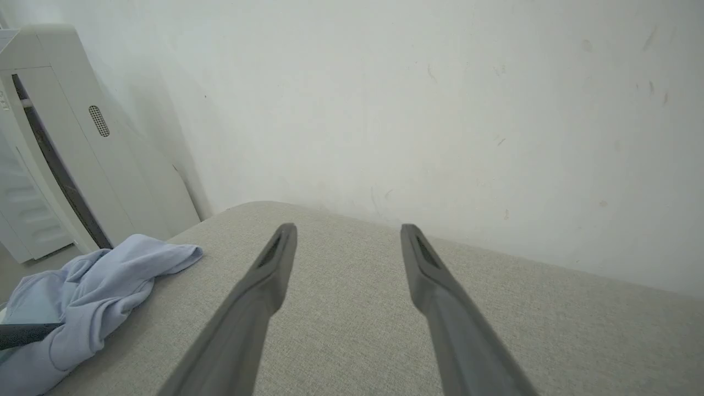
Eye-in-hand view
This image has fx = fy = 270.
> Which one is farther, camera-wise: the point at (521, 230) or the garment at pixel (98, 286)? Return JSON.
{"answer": "point at (521, 230)"}
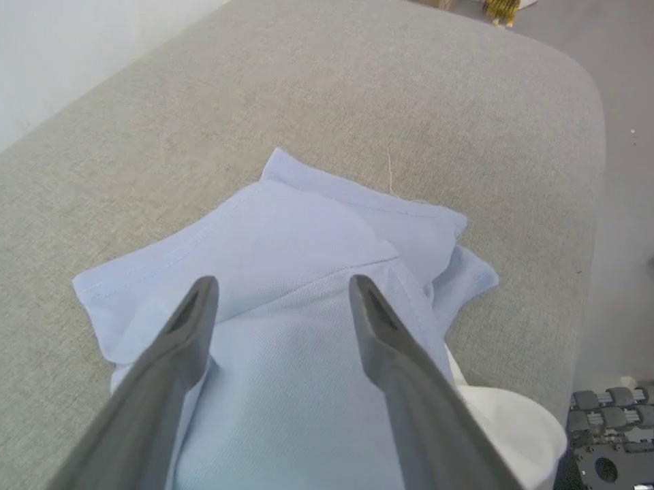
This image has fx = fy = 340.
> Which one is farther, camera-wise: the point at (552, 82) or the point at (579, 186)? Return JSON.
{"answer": "point at (552, 82)"}
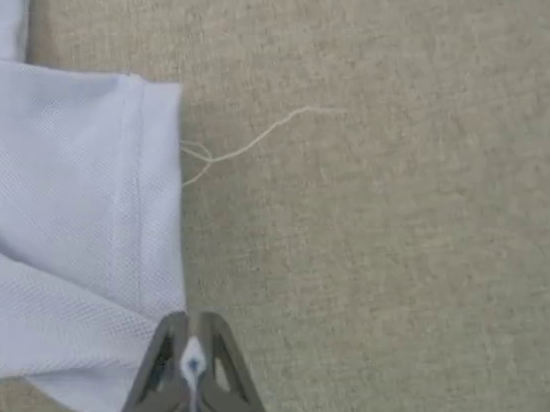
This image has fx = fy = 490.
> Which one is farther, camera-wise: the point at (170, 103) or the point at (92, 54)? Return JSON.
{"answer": "point at (92, 54)"}
